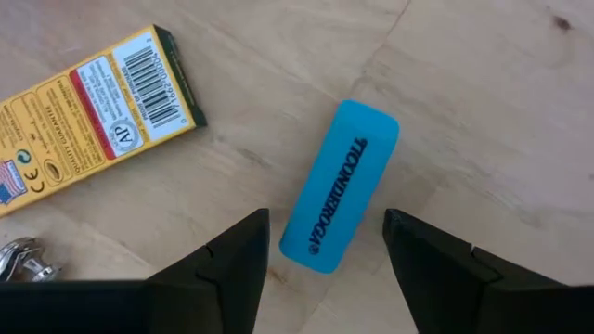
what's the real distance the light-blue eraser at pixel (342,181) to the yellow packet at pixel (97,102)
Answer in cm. 8.9 cm
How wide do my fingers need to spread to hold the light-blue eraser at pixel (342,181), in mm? 21 mm
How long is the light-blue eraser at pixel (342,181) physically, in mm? 57 mm
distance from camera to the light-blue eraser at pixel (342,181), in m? 0.097 m
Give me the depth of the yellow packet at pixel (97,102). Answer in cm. 10.3 cm
